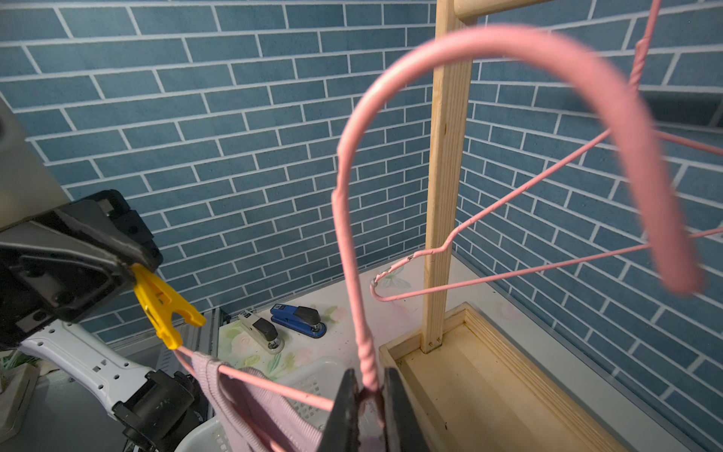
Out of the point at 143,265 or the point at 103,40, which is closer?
the point at 143,265

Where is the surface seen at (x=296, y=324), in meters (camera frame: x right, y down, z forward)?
(-0.170, 0.210, 0.634)

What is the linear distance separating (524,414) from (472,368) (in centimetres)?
10.4

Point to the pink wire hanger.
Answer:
[351, 274]

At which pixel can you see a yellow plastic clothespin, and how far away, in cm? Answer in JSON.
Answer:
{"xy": [163, 304], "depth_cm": 16.9}

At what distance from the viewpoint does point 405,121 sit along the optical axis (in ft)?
2.326

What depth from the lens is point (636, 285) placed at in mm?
450

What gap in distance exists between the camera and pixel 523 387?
490mm

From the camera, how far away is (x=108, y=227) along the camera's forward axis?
6.39 inches

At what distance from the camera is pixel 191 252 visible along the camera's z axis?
624mm

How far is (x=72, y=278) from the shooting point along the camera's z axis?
0.544ft

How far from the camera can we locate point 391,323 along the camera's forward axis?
63.6cm

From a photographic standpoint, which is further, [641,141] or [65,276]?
[65,276]

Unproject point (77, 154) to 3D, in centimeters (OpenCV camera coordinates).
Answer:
(-52.7, -13.6, 46.5)

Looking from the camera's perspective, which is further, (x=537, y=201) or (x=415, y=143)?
(x=415, y=143)

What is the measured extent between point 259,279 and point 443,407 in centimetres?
55.0

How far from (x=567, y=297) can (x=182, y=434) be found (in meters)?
0.789

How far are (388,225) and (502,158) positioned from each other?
0.371 metres

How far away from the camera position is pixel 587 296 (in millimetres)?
529
